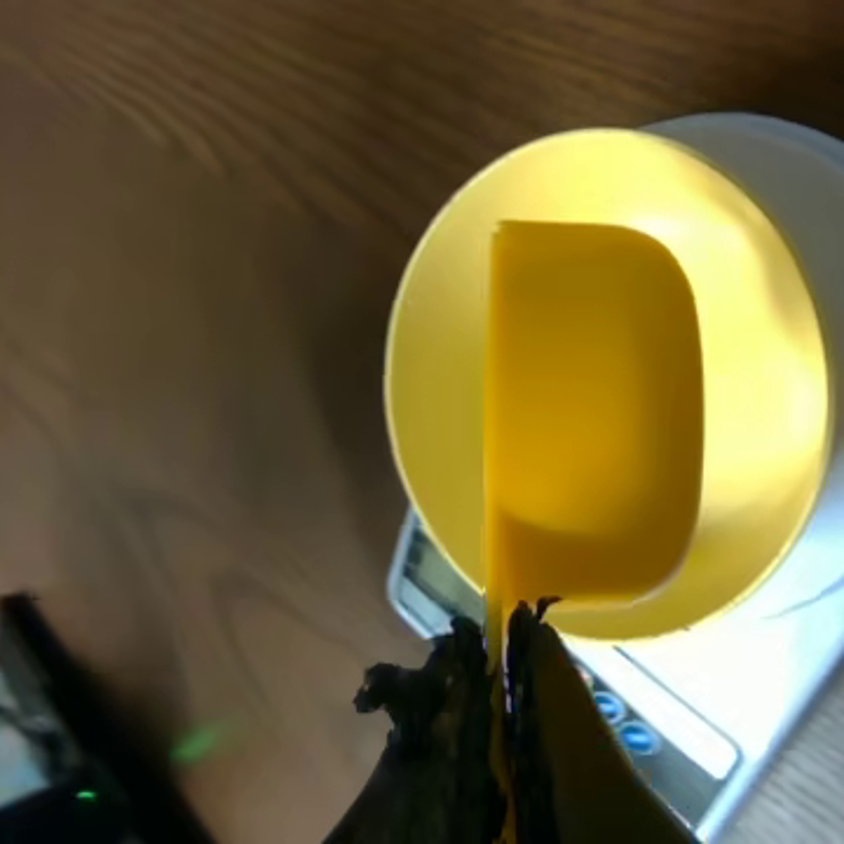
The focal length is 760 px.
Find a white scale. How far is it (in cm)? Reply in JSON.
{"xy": [704, 692], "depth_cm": 22.9}
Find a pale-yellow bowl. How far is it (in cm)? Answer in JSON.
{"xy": [620, 177], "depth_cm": 17.3}
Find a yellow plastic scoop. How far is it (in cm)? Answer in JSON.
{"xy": [594, 343], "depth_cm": 11.1}
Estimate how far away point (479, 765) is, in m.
0.067
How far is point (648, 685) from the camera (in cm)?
24.1
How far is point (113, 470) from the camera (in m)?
0.497
